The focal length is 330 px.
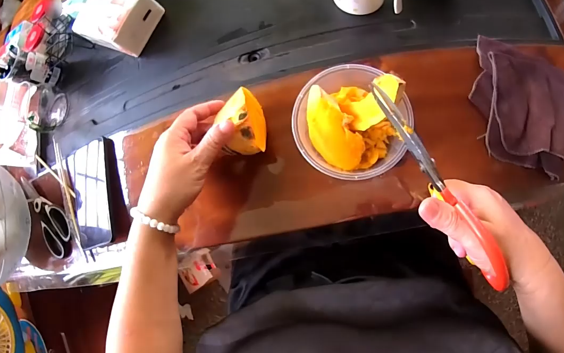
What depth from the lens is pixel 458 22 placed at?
36.3cm

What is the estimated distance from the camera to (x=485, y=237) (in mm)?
203

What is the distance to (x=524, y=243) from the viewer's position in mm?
202

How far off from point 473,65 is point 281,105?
0.788 feet

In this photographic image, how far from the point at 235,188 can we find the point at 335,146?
17.2 centimetres

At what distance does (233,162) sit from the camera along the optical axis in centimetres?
44.2

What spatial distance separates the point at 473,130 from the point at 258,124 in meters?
0.24

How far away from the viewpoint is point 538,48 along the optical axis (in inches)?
12.36

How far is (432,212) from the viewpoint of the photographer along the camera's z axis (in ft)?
0.75

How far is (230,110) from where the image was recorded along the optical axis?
34.6 cm

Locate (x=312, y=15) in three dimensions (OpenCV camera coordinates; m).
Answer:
(0.039, -0.223, 0.410)

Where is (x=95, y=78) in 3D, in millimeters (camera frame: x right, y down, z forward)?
(-324, -185, 492)

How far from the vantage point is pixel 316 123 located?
0.32 m

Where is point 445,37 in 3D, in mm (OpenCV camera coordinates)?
(204, -187, 358)

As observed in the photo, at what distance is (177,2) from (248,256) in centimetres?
44.3

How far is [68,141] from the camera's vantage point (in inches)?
19.11
